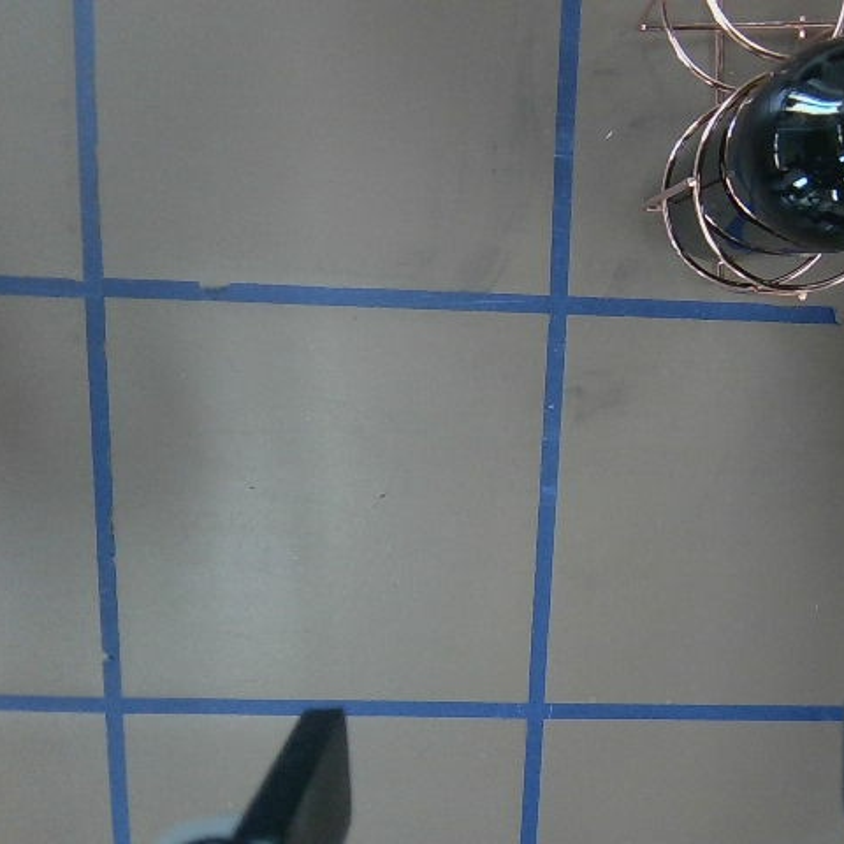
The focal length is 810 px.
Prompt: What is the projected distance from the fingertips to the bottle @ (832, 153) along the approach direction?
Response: 111mm.

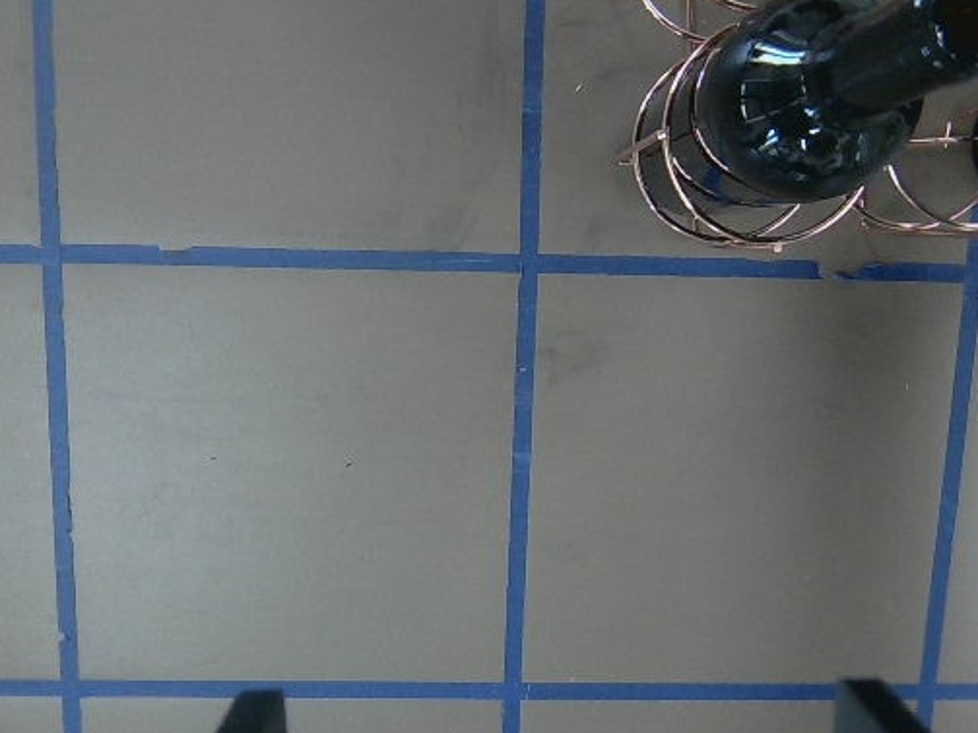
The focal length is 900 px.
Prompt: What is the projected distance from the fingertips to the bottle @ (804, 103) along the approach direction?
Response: 136mm.

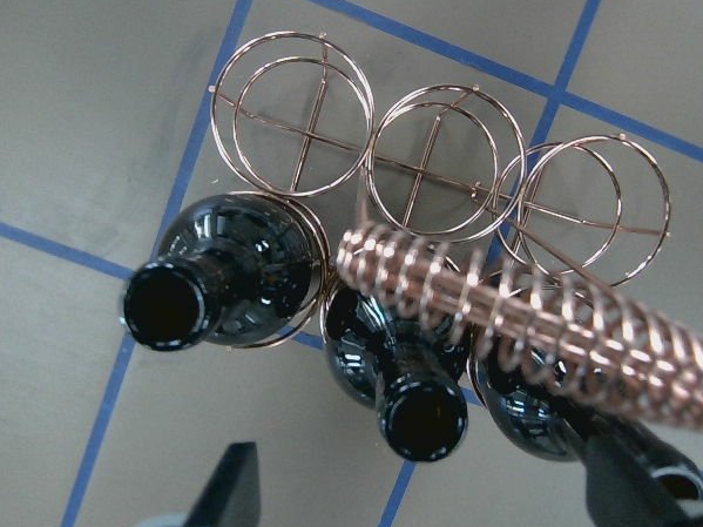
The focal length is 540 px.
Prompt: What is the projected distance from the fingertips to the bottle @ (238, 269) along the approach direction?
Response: 43mm.

